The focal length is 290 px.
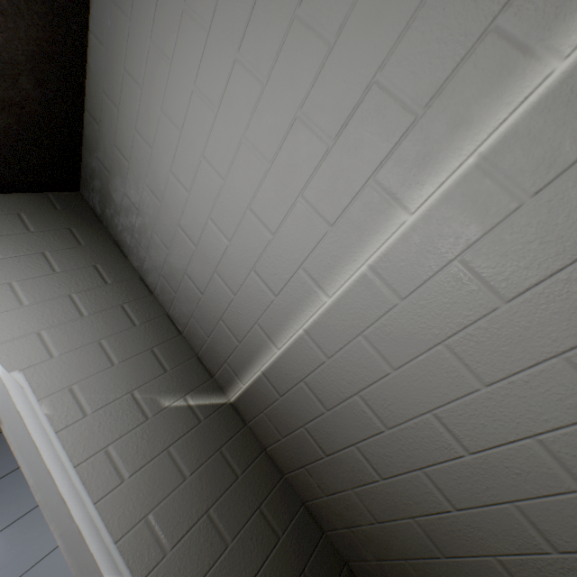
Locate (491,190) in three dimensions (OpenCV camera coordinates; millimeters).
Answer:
(492, -237, 699)

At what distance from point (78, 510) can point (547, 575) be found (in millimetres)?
1488

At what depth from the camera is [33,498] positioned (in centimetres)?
325

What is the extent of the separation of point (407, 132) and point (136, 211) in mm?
1543

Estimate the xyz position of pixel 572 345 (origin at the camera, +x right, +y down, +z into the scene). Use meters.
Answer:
(0.68, 0.14, 0.69)

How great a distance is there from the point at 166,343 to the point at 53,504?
36.6 inches

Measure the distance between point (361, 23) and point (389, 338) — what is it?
90cm

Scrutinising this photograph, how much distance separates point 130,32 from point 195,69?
0.48m

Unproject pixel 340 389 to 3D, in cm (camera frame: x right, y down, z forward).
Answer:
(21, 41, 117)

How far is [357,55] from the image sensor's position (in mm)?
788

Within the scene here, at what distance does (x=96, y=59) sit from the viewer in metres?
1.51

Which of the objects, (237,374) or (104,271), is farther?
(104,271)

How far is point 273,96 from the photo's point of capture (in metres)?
0.97

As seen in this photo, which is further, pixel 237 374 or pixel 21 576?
pixel 21 576

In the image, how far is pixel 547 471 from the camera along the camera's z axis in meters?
0.80

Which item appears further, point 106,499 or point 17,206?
point 17,206

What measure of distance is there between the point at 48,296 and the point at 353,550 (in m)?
2.03

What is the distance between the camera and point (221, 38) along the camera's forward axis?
1.03 meters

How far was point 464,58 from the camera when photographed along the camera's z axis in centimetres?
66

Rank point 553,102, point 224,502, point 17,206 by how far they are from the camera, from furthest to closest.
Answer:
point 17,206
point 224,502
point 553,102

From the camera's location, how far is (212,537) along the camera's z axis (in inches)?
49.9

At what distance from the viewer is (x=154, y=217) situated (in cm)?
162

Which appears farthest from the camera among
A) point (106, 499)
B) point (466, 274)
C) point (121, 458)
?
point (121, 458)
